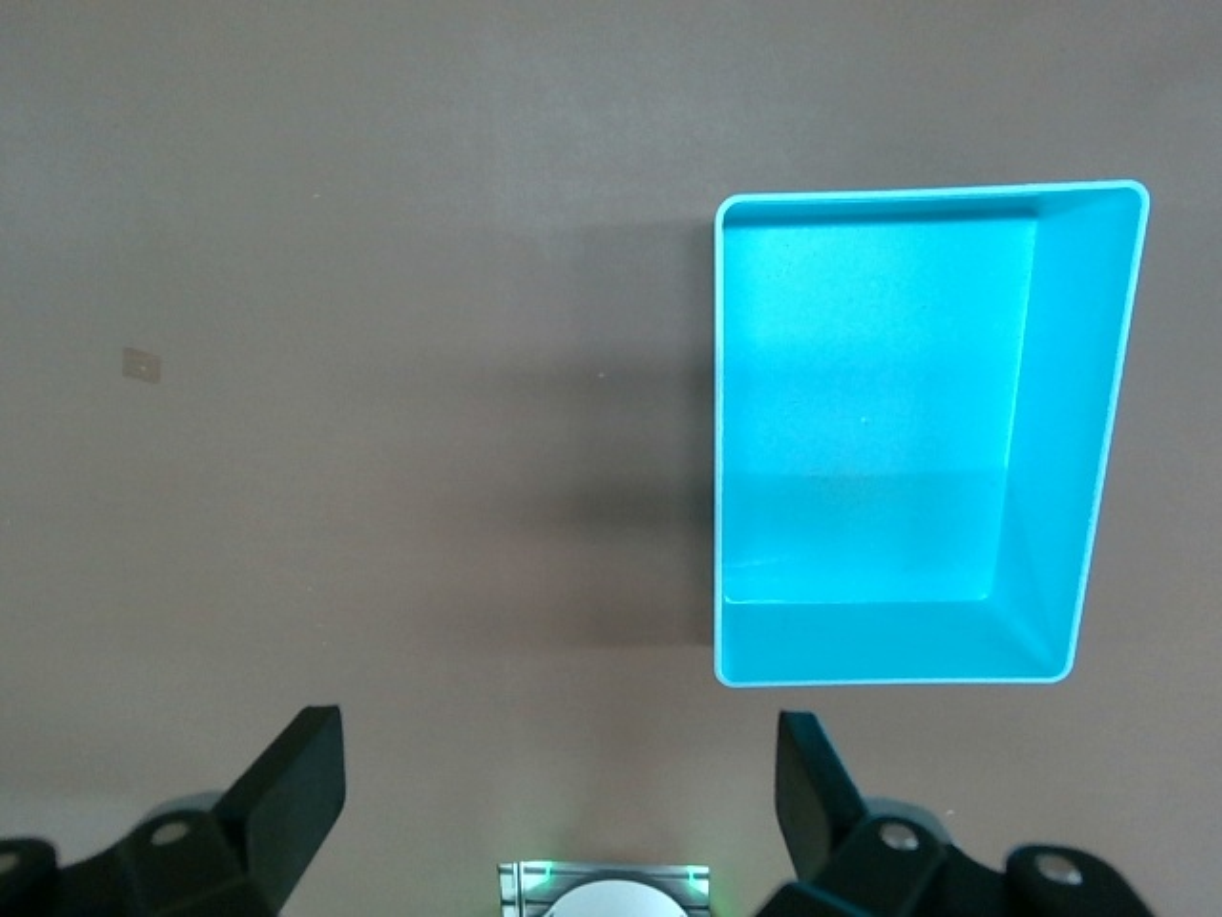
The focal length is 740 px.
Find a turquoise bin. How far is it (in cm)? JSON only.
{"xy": [1070, 440], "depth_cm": 47.8}
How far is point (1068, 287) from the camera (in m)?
0.47
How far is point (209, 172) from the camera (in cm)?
52.2
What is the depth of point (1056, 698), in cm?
61.3
